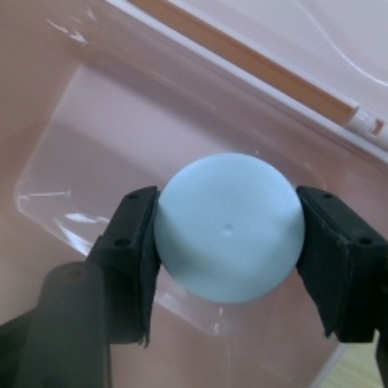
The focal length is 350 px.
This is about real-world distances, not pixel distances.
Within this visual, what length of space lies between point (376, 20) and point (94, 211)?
21.5 centimetres

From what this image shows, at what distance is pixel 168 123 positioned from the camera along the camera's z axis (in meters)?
0.258

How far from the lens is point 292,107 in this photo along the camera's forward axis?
0.413 ft

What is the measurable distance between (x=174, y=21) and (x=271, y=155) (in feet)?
0.453

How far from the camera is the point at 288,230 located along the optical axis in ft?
0.291

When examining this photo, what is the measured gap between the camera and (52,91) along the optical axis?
25.7 centimetres

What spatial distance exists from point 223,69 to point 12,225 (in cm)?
20.8

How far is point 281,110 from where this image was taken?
0.134 m

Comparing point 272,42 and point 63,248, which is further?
point 63,248

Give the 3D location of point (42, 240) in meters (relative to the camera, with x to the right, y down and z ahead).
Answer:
(-0.115, 0.035, 0.266)

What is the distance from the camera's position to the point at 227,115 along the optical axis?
0.251 m

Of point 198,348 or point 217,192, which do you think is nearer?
point 217,192

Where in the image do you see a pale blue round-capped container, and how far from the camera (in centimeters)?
[228,238], 8.8 centimeters

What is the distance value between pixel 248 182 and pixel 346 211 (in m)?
0.025

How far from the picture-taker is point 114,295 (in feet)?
0.244

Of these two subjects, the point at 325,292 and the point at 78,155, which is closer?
the point at 325,292

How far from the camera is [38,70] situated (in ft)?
0.763

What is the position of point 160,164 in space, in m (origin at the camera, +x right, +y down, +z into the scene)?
(-0.025, -0.022, 0.262)
